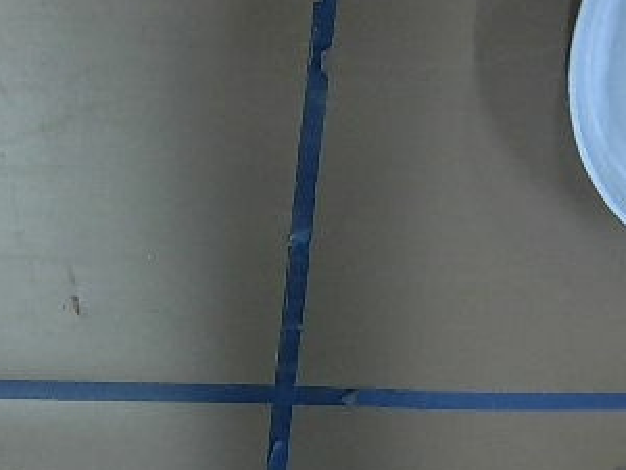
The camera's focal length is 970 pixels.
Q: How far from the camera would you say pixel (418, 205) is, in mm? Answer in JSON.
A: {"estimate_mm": 460}
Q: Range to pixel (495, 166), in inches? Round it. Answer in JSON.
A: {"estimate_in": 18}
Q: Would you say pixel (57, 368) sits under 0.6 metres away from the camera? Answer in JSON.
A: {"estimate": true}
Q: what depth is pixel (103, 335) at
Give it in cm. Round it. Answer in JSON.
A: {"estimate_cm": 46}
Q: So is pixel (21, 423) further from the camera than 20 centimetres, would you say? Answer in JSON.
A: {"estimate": true}
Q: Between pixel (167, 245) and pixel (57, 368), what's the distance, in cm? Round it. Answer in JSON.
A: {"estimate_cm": 8}
